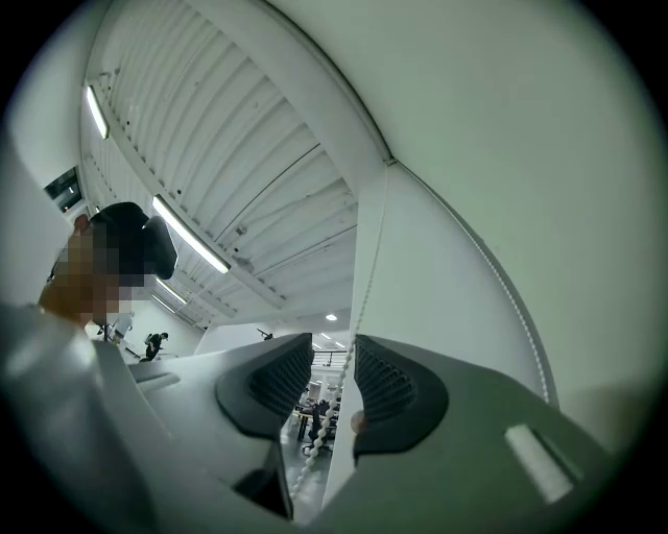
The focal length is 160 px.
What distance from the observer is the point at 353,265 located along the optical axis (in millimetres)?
1628

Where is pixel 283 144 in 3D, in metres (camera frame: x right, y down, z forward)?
(-0.361, -0.838, 0.938)

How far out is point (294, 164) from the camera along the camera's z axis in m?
1.031

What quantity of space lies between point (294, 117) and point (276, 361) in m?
1.270

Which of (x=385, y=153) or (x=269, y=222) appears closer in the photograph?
(x=385, y=153)

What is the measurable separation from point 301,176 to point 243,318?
2833 mm

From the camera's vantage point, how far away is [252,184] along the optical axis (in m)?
1.174

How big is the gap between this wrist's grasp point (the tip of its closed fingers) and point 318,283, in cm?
183.5

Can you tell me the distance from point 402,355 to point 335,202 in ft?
4.084

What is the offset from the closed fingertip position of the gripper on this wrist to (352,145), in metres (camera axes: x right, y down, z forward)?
(0.102, -0.668, 0.609)

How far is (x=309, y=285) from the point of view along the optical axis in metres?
1.987

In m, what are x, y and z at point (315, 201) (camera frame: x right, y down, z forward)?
(-0.149, -0.488, 1.220)

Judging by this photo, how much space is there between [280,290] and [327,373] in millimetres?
4271

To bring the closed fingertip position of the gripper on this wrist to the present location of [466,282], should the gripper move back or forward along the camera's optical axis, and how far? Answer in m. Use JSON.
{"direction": "forward", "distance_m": 0.047}

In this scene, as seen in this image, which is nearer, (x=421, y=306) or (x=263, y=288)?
(x=421, y=306)

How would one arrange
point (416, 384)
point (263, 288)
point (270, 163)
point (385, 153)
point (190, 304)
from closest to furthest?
point (416, 384)
point (385, 153)
point (270, 163)
point (263, 288)
point (190, 304)

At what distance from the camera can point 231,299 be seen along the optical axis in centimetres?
274.9

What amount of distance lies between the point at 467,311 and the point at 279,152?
1322mm

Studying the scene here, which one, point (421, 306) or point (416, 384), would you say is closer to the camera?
point (416, 384)

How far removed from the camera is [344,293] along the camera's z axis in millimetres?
1784

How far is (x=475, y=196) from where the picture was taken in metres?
0.142

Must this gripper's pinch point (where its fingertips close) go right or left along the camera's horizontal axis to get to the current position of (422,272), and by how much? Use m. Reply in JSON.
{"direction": "right", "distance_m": 0.132}

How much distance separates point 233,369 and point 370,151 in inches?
36.03

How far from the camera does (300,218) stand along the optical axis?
53.11 inches

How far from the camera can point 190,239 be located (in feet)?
4.197

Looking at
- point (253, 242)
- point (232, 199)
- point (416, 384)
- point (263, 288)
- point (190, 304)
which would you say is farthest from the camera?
point (190, 304)

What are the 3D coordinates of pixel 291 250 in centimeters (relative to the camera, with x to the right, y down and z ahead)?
(-45.0, -12.0, 162.8)
